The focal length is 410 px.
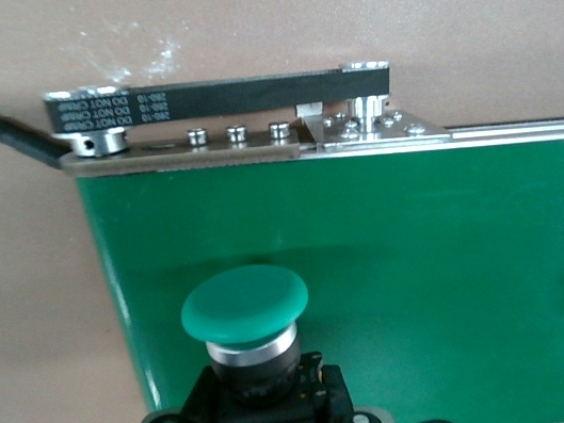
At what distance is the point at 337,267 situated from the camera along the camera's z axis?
0.16 metres

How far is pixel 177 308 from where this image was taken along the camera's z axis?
166 mm

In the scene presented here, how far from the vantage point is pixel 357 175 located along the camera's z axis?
147 millimetres

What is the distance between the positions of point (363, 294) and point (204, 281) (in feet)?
0.21

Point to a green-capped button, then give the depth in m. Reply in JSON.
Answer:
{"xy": [244, 306], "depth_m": 0.134}

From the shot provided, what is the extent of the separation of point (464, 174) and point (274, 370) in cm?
9.7

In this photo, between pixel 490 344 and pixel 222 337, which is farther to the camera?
pixel 490 344

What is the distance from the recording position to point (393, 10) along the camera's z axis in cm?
19.0

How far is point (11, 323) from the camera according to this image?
23.9 cm

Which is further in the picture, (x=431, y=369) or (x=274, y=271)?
(x=431, y=369)

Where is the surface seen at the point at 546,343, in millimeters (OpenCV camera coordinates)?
(120, 60, 178)

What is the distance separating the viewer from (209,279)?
0.496 feet

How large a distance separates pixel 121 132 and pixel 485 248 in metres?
0.14

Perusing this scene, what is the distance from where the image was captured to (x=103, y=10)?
0.18m

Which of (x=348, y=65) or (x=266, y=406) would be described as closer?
(x=266, y=406)

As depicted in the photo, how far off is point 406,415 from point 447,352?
3.9 cm

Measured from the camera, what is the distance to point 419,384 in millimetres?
183

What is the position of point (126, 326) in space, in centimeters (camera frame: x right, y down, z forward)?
(-6.4, 4.8, 17.1)
